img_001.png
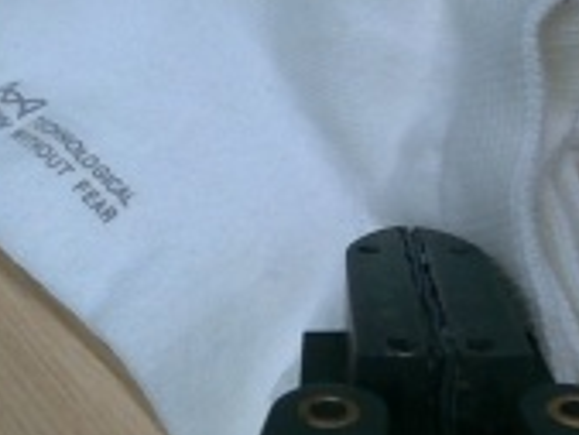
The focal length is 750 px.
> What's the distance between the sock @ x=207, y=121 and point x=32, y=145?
Straight line: 1.1 inches.
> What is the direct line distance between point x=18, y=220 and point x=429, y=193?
Approximately 2.4 inches.
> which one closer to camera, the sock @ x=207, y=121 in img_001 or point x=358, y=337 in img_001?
The nearer one is point x=358, y=337 in img_001.
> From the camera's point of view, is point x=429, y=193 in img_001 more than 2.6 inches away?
yep
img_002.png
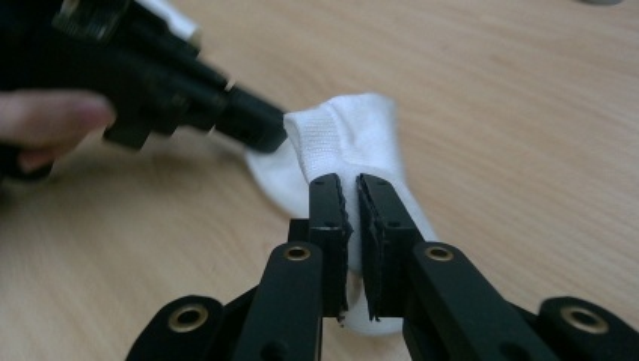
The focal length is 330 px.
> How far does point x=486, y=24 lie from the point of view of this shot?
I'd say 11.4 inches.
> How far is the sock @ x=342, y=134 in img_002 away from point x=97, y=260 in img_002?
That's roughly 5.5 inches.
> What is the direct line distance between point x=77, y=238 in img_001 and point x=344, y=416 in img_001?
Estimated: 2.1 inches.
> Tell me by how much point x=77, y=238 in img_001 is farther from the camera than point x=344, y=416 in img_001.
I'd say 1.4 inches.
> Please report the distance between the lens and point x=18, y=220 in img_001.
The camera is 4.4 inches from point x=18, y=220 in img_001.
